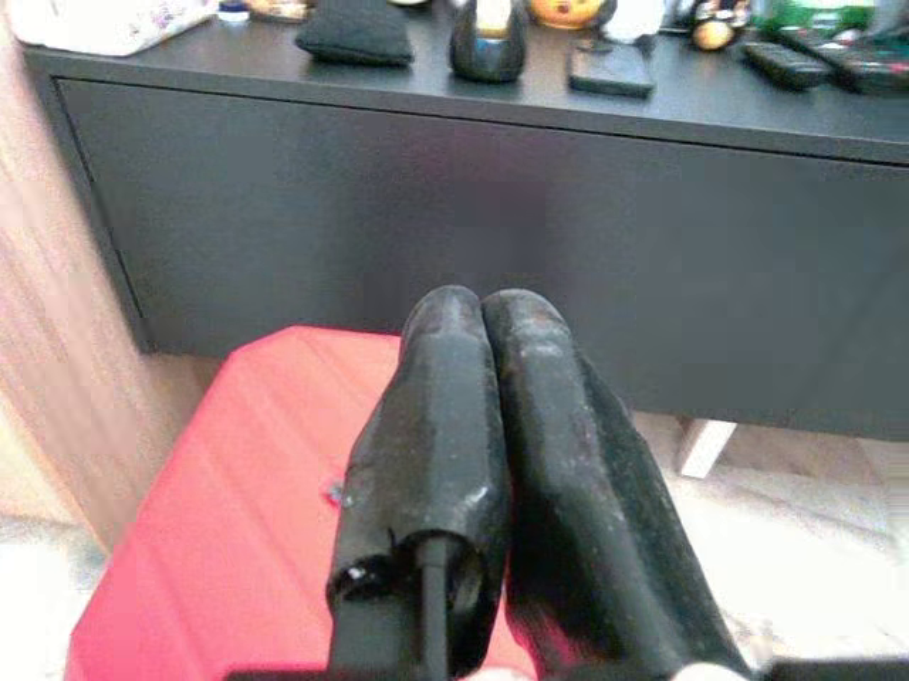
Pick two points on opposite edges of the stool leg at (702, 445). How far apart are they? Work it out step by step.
True size ~ 5.6 cm
Endpoints: (686, 436), (719, 455)
Size in the image = sqrt((719 - 686)**2 + (455 - 436)**2) = 38 px
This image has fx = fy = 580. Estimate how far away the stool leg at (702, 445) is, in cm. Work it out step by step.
Depth = focal length * true size / size in the image = 580 * 5.6 / 38 = 85.5 cm
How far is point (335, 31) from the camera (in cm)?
52.4
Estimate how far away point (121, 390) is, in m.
0.662
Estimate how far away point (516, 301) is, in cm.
8.6
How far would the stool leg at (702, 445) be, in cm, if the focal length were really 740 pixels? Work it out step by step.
Depth = focal length * true size / size in the image = 740 * 5.6 / 38 = 109.1 cm
